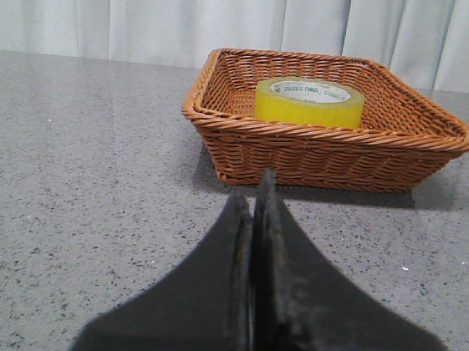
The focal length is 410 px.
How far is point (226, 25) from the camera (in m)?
0.76
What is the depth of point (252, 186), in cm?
35.3
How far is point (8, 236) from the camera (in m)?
0.26
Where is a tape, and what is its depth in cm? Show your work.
Pixel: (293, 99)
Edges: (256, 95), (363, 107)
Apparent size = √((363 − 256)² + (107 − 95)²) = 108 px
Real size ≈ 10.5 cm
Distance from the camera = focal length × real size ÷ apparent size = 410 × 10.5 ÷ 108 = 39.9 cm
